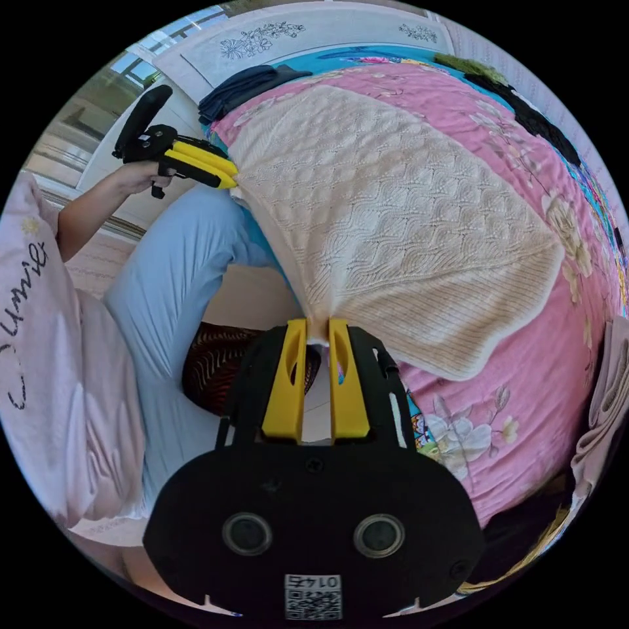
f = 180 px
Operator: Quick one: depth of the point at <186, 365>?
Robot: 12.6 in
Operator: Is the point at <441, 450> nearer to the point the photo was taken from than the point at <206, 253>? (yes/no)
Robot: yes
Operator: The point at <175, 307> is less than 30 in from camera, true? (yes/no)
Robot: yes
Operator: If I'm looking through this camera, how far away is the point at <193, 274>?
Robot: 12.5 in
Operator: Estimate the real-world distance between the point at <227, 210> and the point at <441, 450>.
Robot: 23.1 in
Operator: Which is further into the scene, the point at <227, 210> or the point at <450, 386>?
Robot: the point at <227, 210>
